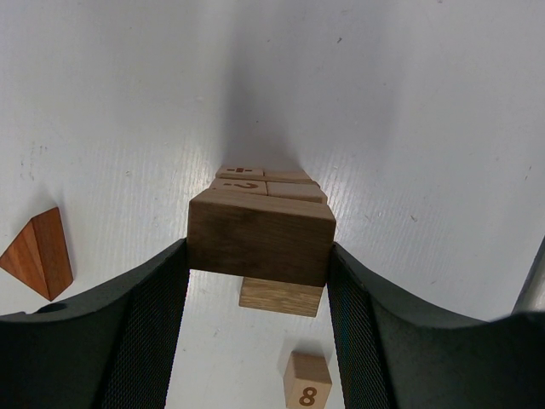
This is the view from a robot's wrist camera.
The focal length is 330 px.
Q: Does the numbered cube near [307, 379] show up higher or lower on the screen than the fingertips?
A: lower
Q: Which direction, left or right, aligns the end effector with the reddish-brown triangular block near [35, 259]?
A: left
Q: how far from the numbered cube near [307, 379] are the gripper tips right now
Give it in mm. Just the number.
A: 155
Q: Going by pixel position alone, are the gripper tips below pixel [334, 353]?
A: no
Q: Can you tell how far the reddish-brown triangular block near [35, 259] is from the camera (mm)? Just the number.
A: 214
